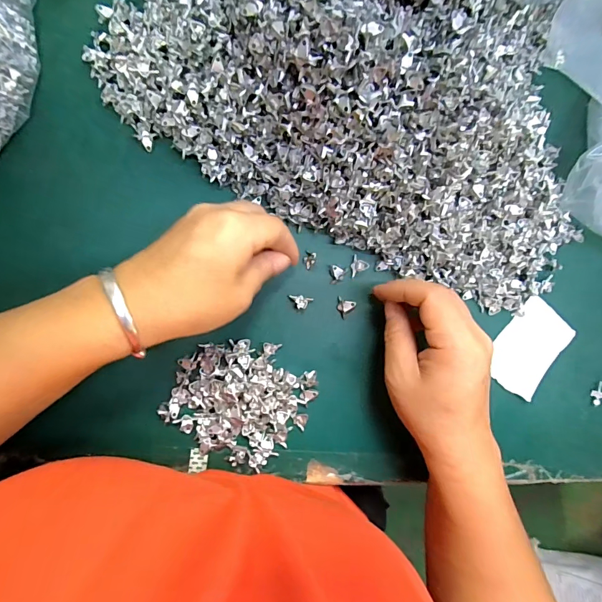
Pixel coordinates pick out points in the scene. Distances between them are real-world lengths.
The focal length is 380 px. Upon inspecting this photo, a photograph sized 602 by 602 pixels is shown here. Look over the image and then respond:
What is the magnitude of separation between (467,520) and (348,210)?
8.57 inches

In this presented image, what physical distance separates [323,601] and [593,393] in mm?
298

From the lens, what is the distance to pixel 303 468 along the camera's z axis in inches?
11.48

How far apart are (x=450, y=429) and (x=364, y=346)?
0.092 m

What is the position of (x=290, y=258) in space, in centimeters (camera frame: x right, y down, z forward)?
(-0.7, -3.0, 26.8)

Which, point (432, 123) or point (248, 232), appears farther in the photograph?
point (432, 123)

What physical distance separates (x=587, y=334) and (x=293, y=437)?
0.872 feet

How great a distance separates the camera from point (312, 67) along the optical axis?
232 mm

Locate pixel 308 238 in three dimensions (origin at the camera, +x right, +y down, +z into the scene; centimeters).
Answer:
(0.6, -4.9, 29.6)

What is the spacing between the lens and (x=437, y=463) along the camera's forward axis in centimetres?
24.2

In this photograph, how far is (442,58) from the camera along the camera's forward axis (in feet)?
0.764

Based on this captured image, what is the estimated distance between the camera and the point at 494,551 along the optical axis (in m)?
0.240

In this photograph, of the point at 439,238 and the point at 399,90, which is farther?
the point at 439,238

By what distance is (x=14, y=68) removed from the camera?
0.810 ft

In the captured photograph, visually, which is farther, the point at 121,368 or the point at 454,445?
the point at 121,368

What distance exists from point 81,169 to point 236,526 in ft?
0.824

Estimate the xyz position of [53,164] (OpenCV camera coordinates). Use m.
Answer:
(-0.172, -0.095, 0.266)

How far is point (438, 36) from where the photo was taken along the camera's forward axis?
0.791 feet

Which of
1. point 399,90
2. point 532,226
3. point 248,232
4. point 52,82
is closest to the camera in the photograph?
point 248,232

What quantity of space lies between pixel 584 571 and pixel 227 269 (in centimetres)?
126.7

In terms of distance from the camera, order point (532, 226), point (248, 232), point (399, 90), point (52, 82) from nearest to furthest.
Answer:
point (248, 232) → point (399, 90) → point (52, 82) → point (532, 226)

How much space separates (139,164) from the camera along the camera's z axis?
0.276 m

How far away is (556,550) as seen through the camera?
1.005 metres
